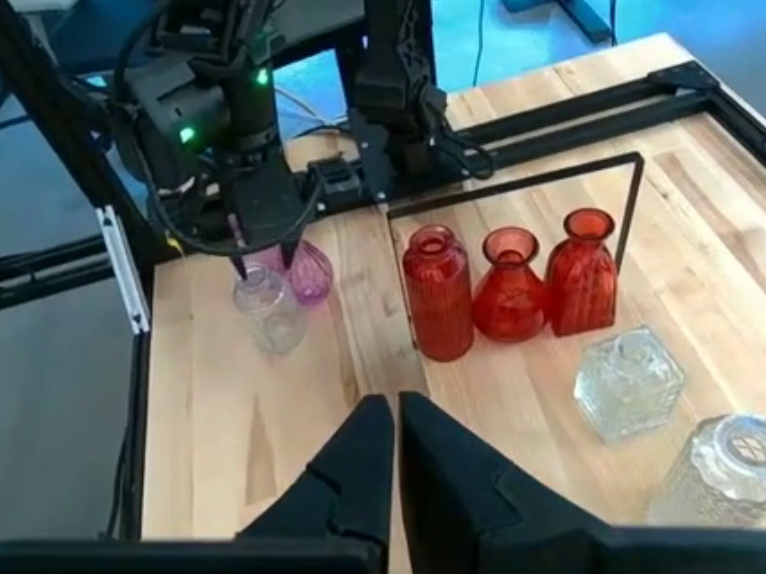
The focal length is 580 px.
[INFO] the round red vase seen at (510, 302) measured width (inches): 2.1
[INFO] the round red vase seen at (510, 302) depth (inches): 19.1
